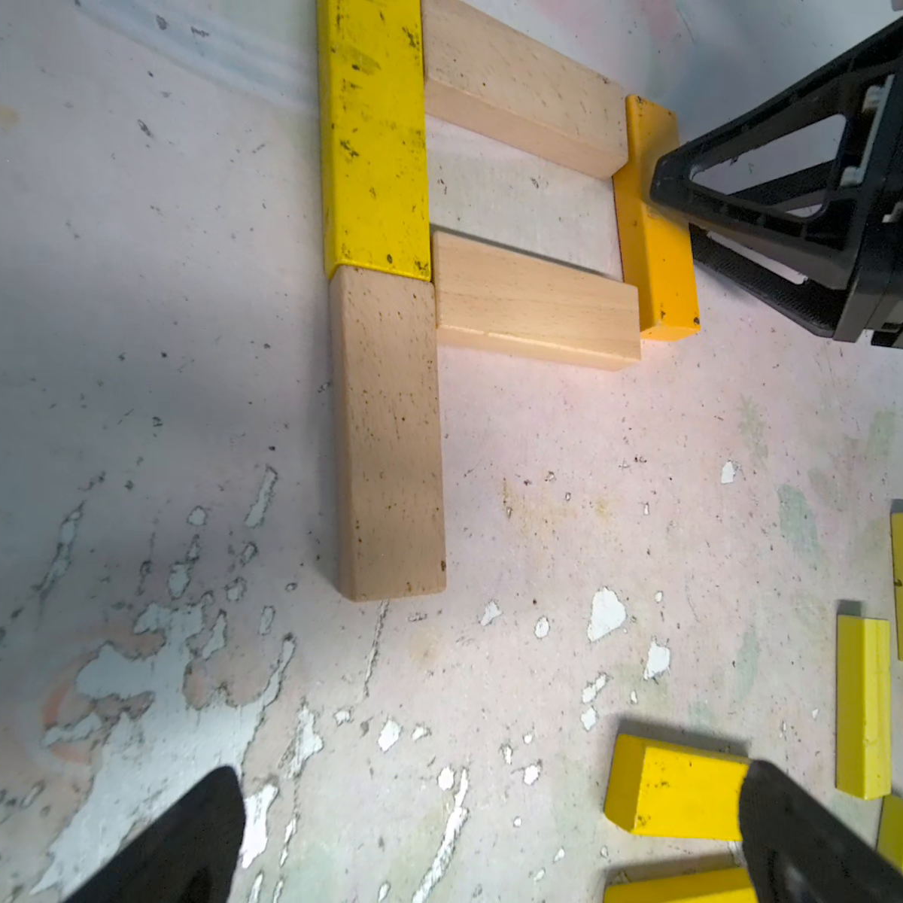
Question: Along the tool's pointing axis, how far past the tip is the yellow plank? Tell me briefly.
Answer: Around 114 millimetres to go.

Question: How far left/right must the TCP travel to sit in line with the yellow plank? Tell me briefly.
Answer: Probably 35 millimetres to the left.

Question: In the gripper's own coordinates, how far up or down is the yellow plank from its approach axis? Tell me briefly.
Answer: 106 millimetres up relative to the gripper axis.

